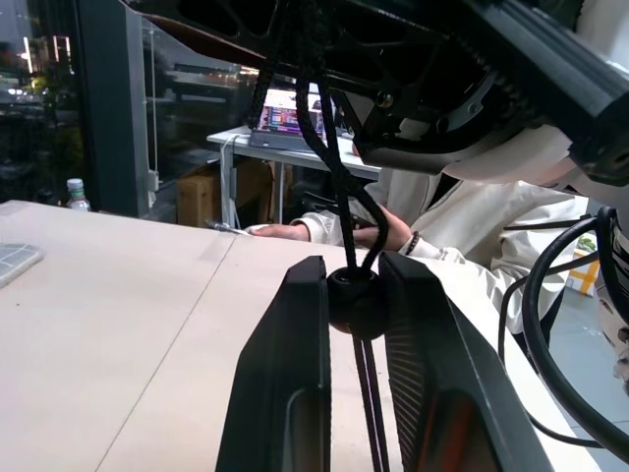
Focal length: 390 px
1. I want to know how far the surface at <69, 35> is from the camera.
About 46.2 inches from the camera.
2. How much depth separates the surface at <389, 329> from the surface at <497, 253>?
Something like 28.4 inches.
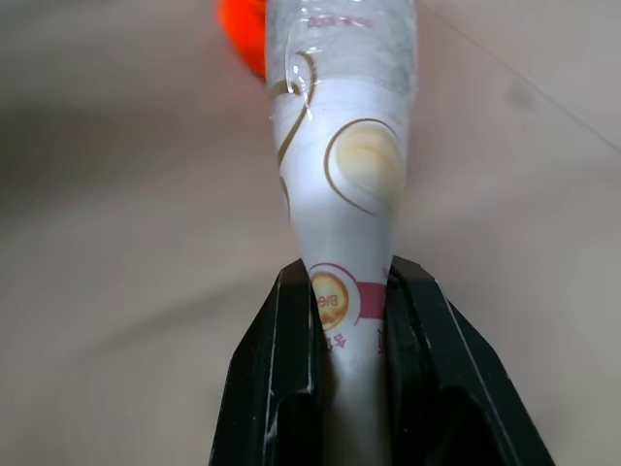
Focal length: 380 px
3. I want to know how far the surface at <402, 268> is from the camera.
About 3.0 inches from the camera.
